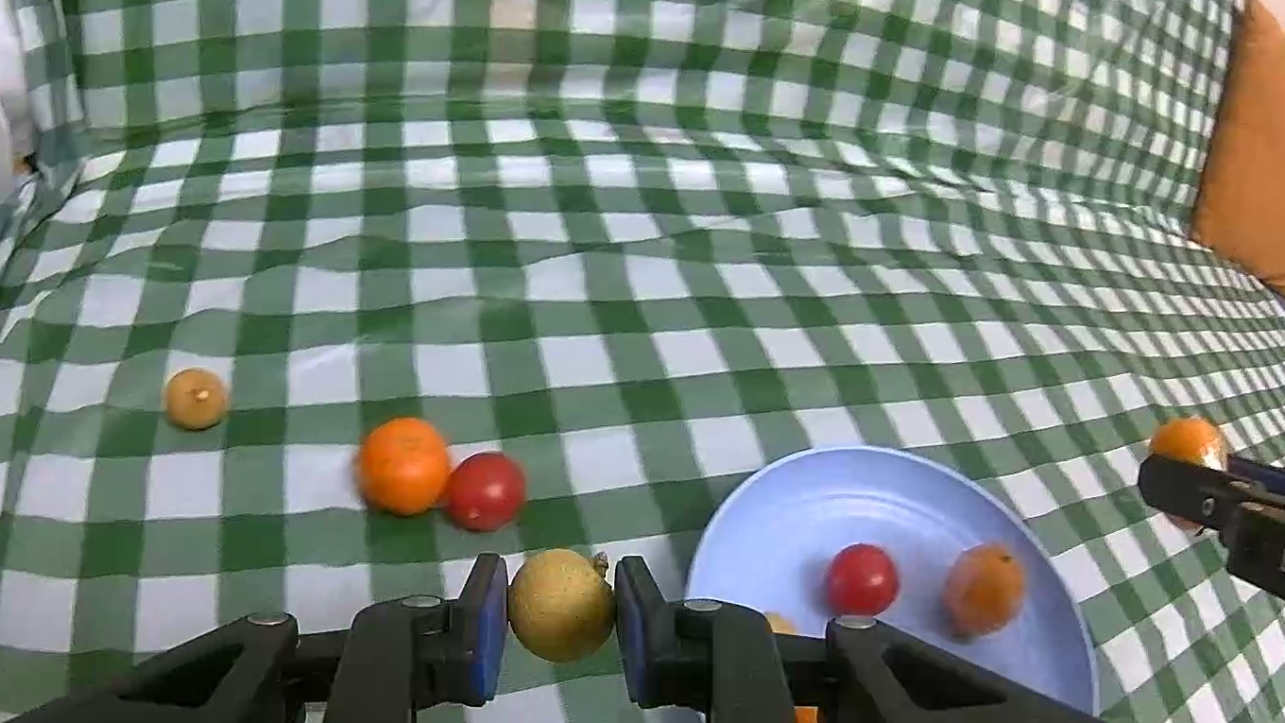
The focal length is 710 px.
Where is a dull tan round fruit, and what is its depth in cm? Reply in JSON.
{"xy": [560, 600], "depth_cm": 13.5}
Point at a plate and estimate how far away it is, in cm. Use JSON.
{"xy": [764, 554], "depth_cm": 27.7}
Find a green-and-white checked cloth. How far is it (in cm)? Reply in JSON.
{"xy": [665, 131], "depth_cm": 51.5}
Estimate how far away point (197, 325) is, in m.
0.31
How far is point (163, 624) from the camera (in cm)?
21.7
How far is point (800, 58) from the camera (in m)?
0.52
